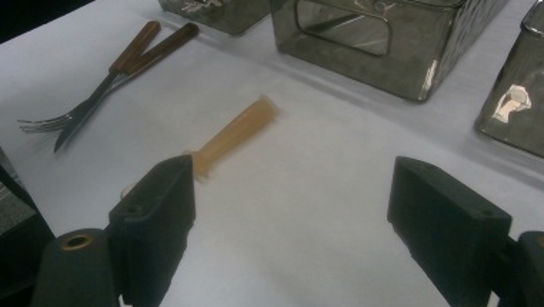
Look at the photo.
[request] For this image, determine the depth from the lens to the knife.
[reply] The camera is 31 centimetres from the knife.
